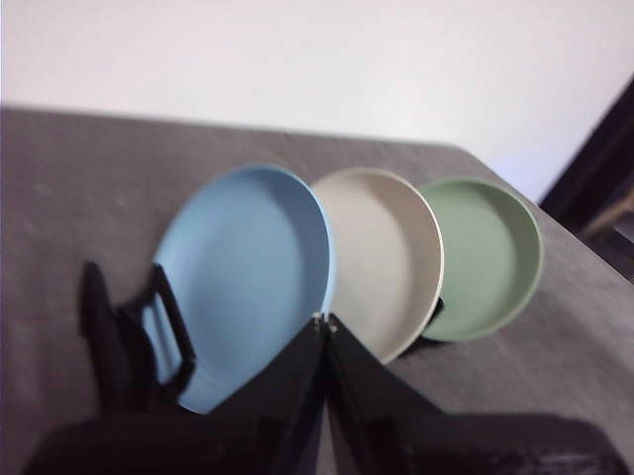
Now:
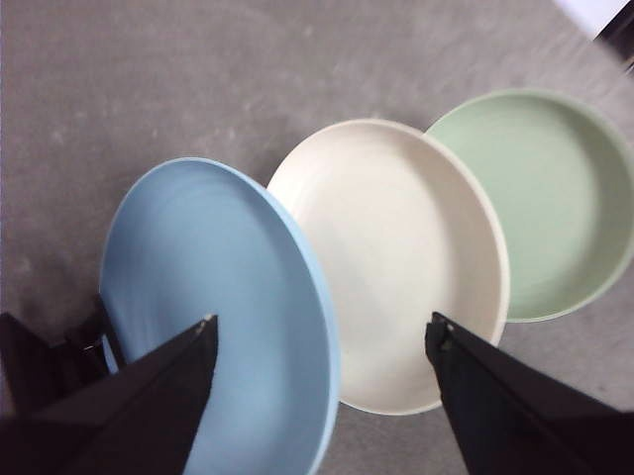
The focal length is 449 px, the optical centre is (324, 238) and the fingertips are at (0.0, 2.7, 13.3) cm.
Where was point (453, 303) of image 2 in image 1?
[410, 290]
